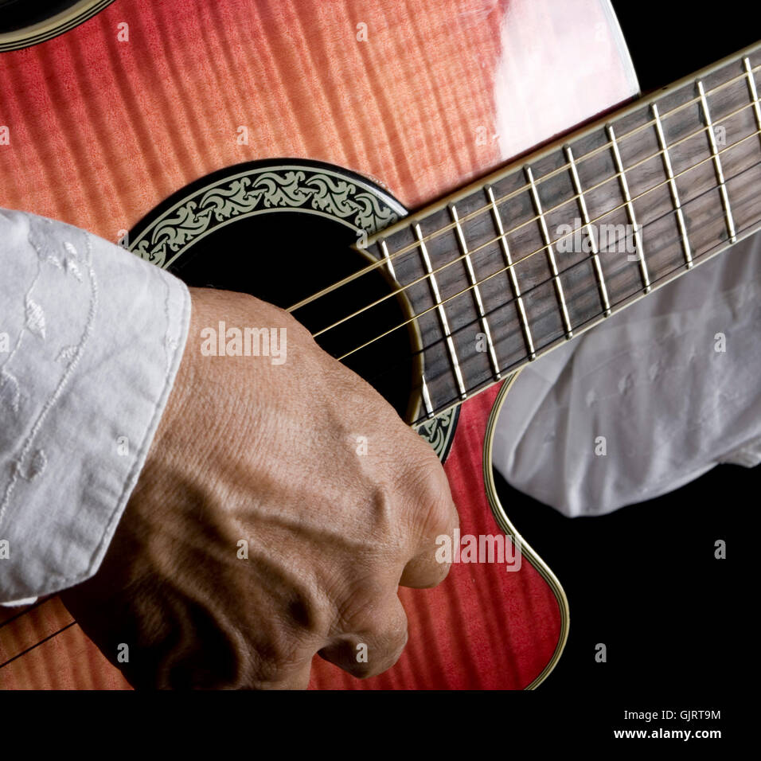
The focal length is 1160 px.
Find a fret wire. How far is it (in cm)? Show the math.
Location: (509, 271)
Endpoints: (487, 185), (532, 357)
Size in pixels = sqrt((532 - 487)**2 + (357 - 185)**2) = 178 px
Actual size ~ 5.6 cm
Distance = focal length * actual size / size in pixels = 1160 * 5.6 / 178 = 36.5 cm
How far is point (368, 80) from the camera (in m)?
0.351
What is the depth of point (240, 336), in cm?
26.7
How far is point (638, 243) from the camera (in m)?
0.381
